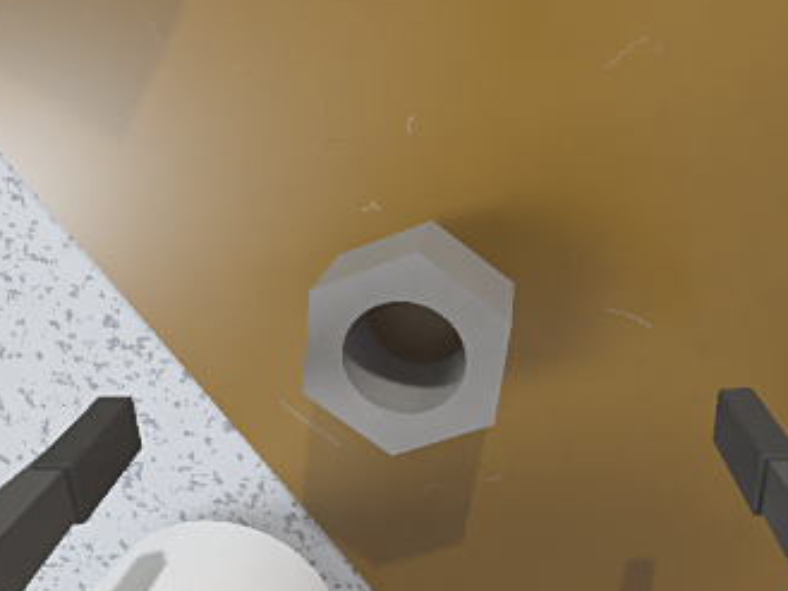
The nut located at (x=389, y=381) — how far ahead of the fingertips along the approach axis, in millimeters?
About 21 millimeters, forward only.
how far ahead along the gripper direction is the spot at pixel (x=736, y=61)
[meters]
I'd say 0.027 meters.
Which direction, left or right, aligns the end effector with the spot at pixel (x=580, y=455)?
The spot at pixel (x=580, y=455)? right.
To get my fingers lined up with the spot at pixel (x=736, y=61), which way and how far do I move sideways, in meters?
Probably 0.059 meters right.
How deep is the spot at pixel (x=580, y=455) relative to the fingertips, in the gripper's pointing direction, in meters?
Roughly 0.028 meters ahead of the tips.
